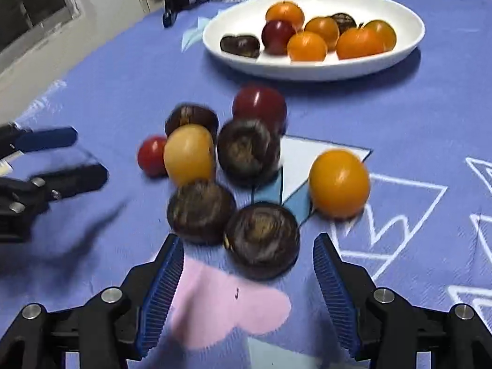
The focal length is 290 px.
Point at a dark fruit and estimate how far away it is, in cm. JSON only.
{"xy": [261, 235], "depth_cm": 14.2}
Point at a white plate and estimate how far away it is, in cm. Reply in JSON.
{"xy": [246, 18], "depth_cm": 36.3}
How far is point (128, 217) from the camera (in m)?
0.192
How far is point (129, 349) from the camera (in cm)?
6.2
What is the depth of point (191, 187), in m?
0.173
